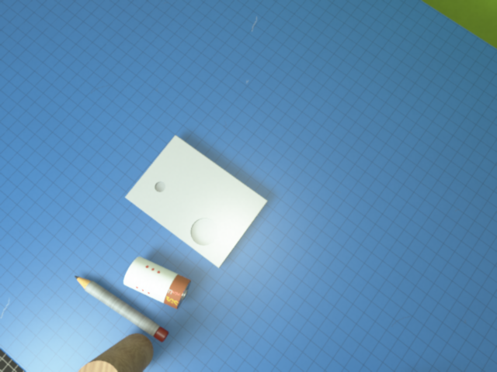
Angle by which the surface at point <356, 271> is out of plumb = 90°
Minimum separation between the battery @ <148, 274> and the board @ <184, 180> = 2.2 cm
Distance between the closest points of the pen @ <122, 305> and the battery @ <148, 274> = 1.5 cm
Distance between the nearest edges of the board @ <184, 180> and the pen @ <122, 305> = 6.8 cm
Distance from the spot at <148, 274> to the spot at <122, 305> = 4.0 cm
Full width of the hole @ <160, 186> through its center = 1.0 cm
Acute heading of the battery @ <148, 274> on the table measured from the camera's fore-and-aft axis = 69°
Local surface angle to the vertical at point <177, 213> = 90°
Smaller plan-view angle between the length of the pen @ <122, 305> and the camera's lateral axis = 32°
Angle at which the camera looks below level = 79°
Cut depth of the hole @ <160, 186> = 0.3 cm
